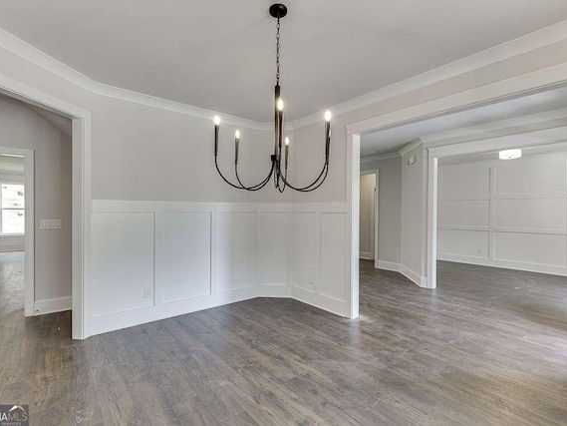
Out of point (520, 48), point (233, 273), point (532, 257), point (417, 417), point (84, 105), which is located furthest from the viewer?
point (532, 257)

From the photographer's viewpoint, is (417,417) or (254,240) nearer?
(417,417)

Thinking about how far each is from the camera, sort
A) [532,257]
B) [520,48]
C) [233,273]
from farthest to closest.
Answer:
[532,257], [233,273], [520,48]

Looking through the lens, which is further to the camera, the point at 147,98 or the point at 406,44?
the point at 147,98

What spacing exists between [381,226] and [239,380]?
5.30m

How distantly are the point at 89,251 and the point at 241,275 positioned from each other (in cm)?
193

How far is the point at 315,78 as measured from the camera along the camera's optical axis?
2.89 metres

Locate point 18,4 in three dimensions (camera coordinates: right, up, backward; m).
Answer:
(-1.69, 1.32, -1.86)

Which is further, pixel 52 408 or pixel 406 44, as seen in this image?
pixel 406 44

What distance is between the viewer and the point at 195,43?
7.44ft

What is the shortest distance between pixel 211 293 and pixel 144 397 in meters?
1.90

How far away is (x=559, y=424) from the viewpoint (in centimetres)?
182

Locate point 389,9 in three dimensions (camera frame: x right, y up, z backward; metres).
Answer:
(0.68, 1.30, -1.87)

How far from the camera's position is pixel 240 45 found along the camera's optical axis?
2.29m

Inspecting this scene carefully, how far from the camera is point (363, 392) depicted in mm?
2132

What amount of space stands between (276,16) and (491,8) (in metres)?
1.37

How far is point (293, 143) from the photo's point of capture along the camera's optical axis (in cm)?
436

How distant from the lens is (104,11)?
1901mm

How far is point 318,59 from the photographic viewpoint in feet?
8.24

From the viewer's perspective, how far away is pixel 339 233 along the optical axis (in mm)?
3714

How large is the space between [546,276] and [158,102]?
7593 millimetres

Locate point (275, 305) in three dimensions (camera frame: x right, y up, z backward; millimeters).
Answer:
(-110, -1277, -4024)

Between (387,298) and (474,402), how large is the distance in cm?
240
